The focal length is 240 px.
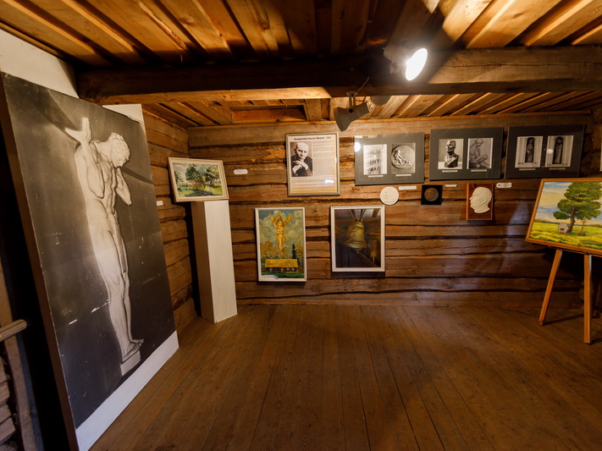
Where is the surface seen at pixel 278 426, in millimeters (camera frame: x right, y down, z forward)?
(-153, 1484, 1811)

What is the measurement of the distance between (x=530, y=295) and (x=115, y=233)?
199 inches

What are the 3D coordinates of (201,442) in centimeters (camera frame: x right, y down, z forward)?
(-69, 152, 175)

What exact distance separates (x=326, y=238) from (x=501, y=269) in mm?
2539

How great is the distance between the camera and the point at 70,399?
65.6 inches

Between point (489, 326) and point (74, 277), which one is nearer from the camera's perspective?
point (74, 277)

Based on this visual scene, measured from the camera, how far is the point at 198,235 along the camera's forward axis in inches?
128

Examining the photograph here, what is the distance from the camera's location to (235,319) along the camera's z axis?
11.1 ft

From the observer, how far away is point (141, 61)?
1.88 m

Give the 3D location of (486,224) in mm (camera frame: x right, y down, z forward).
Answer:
(2624, -10, 3289)

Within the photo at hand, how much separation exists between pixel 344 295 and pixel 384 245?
961 millimetres

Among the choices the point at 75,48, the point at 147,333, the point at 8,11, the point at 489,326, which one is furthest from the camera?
the point at 489,326

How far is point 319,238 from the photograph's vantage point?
358cm

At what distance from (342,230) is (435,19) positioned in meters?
2.47

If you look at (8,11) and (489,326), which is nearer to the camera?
(8,11)

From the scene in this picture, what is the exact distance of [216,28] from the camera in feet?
4.90

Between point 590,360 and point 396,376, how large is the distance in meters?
1.94

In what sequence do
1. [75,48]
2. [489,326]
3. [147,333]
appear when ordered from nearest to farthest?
[75,48]
[147,333]
[489,326]

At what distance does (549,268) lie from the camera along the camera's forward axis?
3221mm

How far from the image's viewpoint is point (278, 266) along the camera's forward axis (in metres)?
3.64

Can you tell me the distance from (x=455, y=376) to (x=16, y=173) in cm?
355

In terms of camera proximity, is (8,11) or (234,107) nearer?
(8,11)

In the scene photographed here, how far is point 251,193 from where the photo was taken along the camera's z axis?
11.7 feet
